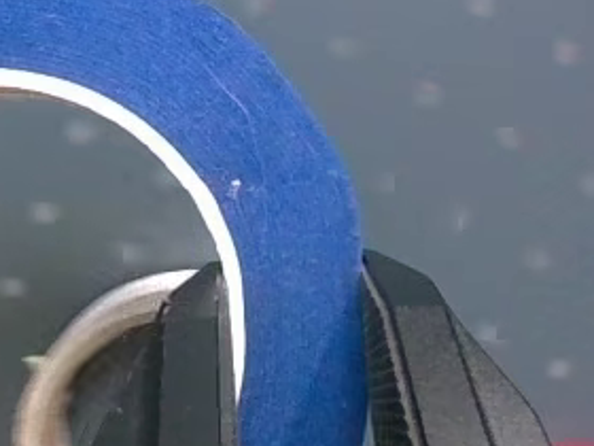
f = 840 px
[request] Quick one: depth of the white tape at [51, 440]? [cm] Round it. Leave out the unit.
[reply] 17
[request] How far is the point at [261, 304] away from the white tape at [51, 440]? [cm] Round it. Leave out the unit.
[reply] 8
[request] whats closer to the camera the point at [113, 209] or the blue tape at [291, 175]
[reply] blue tape at [291, 175]
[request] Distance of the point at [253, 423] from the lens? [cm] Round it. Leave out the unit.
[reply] 12
